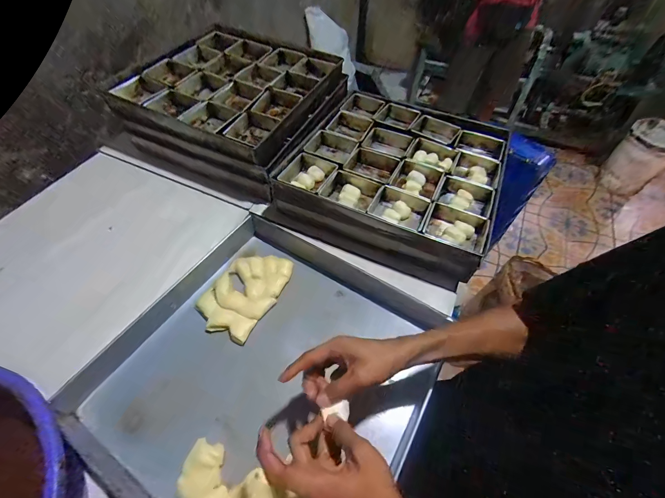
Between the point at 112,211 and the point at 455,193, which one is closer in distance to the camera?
the point at 455,193

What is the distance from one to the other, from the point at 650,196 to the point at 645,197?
0.081ft

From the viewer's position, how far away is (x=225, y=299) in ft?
1.88

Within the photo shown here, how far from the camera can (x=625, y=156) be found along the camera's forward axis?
5.751 ft

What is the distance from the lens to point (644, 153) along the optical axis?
1774 mm

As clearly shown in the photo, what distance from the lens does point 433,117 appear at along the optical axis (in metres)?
0.80

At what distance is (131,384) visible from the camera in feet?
1.58

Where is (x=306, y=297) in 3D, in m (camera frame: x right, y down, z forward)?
(-0.050, 0.094, 0.589)

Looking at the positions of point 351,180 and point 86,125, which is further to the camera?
point 86,125

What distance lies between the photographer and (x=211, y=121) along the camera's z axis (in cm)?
76.7

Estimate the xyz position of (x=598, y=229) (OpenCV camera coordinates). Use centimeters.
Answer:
(162.6, -11.9, 184.3)

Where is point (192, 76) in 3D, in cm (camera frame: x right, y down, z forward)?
(-37.4, -46.1, 80.3)

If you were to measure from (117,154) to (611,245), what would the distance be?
8.120 ft

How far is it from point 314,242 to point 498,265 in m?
1.43

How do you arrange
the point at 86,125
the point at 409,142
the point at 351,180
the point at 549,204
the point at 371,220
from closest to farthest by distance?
the point at 371,220, the point at 351,180, the point at 409,142, the point at 86,125, the point at 549,204

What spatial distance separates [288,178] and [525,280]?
2.923 ft

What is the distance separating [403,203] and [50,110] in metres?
1.27

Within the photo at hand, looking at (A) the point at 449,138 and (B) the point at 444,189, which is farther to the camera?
(A) the point at 449,138

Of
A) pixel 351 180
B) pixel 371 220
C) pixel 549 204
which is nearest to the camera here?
pixel 371 220

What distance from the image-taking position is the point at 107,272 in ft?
2.56

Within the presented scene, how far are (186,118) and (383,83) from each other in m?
2.27

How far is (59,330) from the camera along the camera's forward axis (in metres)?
0.70

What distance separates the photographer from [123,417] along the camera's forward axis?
1.528 feet
